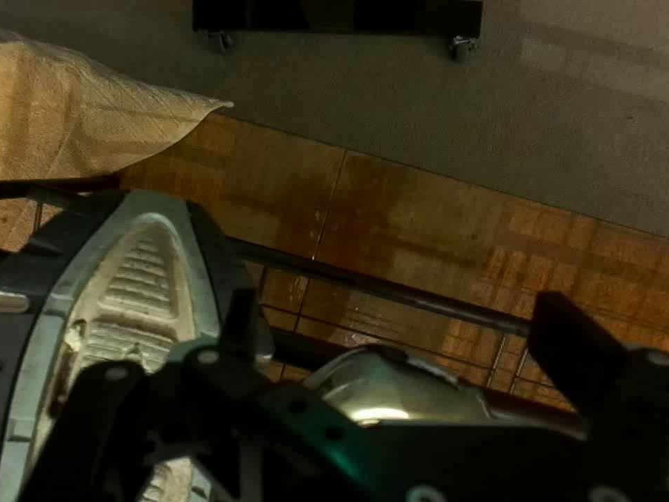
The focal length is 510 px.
The z-distance from the camera to the surface at (186, 47) is 120.2 cm.
In this image, the depth of the surface at (552, 135) is roughly 120.1 cm.
The surface at (182, 238) and the surface at (564, 123) differ in depth, and the closer of them is the surface at (182, 238).
